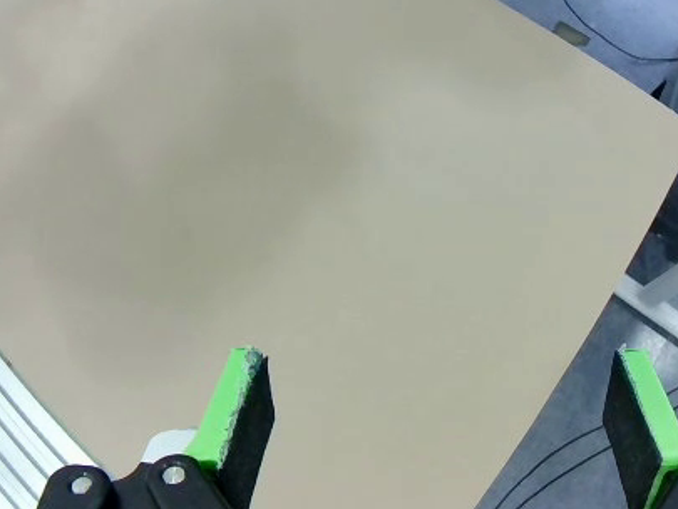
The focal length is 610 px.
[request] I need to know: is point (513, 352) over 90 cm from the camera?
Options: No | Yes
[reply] No
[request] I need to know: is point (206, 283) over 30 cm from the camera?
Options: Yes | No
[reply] Yes
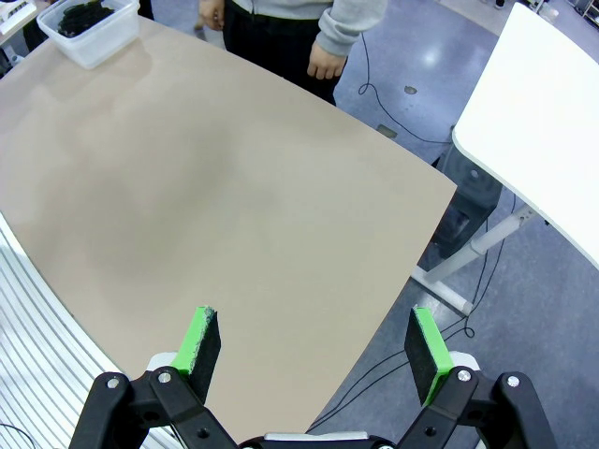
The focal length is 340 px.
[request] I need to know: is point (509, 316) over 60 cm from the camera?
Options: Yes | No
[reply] Yes
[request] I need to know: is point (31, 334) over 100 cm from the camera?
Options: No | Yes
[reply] No
